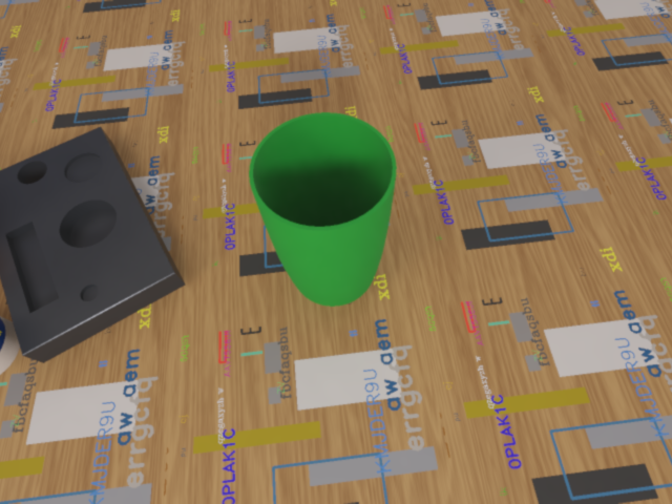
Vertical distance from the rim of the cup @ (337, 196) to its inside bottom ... 115 millimeters
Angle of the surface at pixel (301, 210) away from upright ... 4°
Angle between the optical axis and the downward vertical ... 28°
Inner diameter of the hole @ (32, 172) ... 23 millimeters
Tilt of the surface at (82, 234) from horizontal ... 0°
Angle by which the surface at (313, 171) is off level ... 89°
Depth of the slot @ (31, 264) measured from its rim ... 7 millimeters
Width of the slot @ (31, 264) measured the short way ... 20 millimeters
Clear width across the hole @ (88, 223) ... 42 millimeters
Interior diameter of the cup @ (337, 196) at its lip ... 71 millimeters
